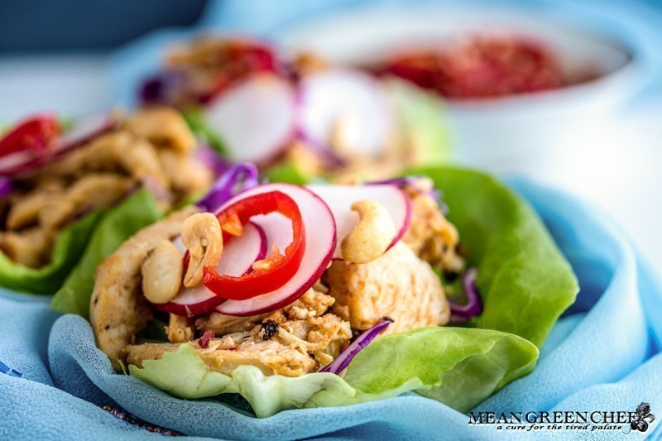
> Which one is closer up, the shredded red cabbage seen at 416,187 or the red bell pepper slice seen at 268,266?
The red bell pepper slice
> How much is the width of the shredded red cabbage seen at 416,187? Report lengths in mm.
5mm
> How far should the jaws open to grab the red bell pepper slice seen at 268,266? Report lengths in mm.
29mm
